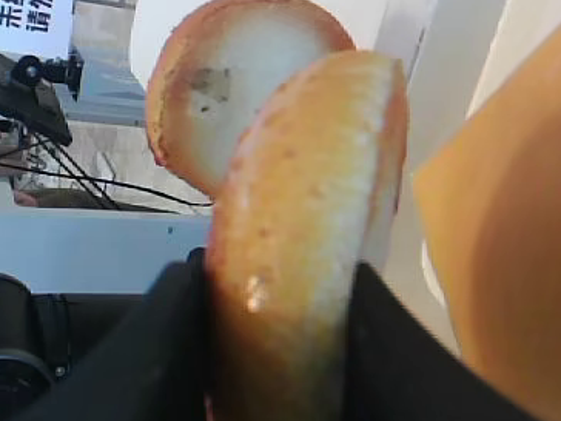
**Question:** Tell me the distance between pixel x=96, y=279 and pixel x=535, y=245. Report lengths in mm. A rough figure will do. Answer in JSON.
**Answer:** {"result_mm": 805}

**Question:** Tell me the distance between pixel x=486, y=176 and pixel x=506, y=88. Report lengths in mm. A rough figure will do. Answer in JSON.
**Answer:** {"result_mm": 24}

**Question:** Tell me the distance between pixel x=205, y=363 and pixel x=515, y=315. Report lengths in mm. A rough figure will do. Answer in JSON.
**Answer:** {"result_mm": 100}

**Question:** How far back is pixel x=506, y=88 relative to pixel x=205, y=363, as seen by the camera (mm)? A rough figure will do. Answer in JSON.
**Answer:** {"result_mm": 82}

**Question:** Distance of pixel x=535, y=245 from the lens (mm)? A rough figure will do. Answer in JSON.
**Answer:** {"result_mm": 183}

